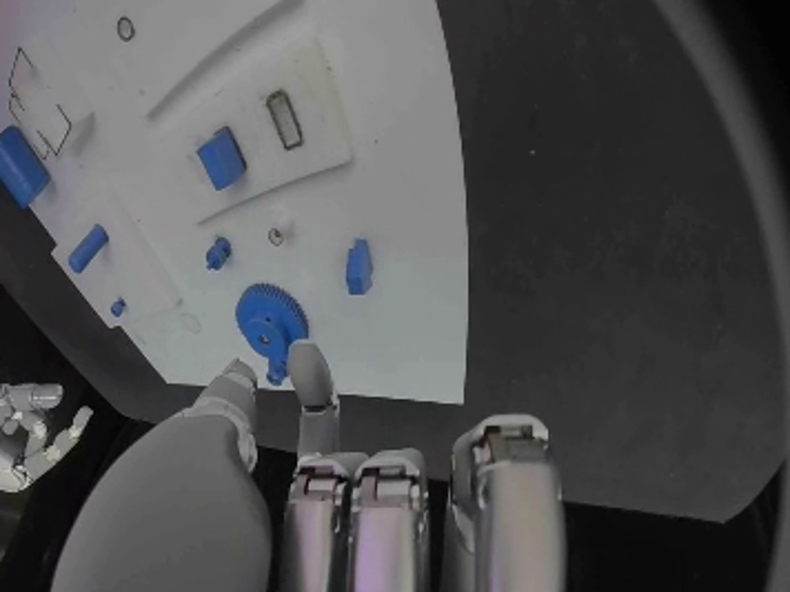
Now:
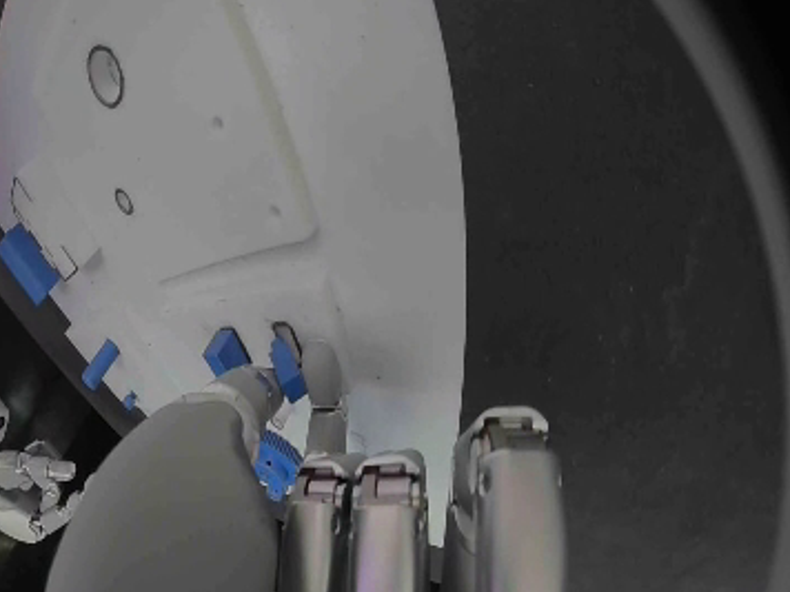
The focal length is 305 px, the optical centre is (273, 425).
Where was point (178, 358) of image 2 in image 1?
[169, 219]
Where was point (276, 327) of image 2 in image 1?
[271, 101]
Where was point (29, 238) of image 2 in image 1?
[20, 138]
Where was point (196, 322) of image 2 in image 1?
[189, 141]
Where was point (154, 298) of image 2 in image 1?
[146, 146]
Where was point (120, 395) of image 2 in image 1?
[105, 310]
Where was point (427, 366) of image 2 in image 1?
[420, 108]
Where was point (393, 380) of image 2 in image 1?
[391, 137]
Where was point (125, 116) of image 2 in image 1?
out of view
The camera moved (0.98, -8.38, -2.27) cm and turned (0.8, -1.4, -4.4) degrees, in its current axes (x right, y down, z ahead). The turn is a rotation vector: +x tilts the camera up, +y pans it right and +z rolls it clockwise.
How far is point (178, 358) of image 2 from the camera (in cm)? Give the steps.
Match in image 1: (169, 219)
Lens distortion: too large to triangulate
Estimated depth ≈ 22.5 cm
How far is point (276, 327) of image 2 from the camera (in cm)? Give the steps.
Match in image 1: (271, 101)
Lens distortion: too large to triangulate
Estimated depth ≈ 13.6 cm
